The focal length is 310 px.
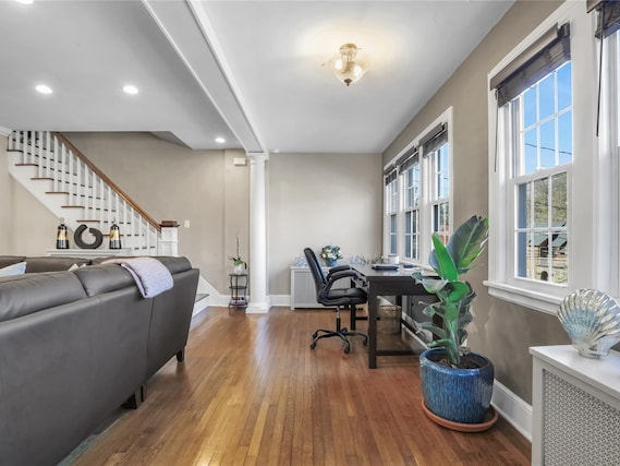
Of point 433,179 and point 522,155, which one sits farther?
point 433,179

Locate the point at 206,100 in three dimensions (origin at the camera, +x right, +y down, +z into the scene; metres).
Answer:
(-1.10, -1.40, 3.32)

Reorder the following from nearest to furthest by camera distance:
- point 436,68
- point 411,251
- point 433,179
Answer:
point 436,68 < point 433,179 < point 411,251

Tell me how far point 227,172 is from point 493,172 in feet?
13.1

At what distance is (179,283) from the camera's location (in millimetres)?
2343

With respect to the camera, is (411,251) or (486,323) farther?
(411,251)

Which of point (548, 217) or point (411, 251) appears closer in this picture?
point (548, 217)

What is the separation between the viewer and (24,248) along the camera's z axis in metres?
4.68

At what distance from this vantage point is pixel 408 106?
3.27m

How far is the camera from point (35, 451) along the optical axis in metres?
1.14

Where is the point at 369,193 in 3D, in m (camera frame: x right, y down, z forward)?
(0.99, -0.65, 5.13)

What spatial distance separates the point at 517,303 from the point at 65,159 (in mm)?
5962

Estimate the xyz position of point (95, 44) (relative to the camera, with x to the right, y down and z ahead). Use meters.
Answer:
(-1.62, -1.42, 2.37)

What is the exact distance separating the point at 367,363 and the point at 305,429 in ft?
3.56

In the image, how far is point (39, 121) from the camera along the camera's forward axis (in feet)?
13.3

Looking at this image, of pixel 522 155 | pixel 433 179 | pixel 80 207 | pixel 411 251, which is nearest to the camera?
pixel 522 155

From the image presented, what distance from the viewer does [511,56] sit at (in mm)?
1825

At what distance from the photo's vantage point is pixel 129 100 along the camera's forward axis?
3.34 m

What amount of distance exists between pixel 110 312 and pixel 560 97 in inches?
99.3

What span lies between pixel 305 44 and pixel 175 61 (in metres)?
1.15

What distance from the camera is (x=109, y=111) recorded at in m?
3.64

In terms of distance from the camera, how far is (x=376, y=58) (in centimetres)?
238

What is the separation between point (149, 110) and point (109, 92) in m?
0.47
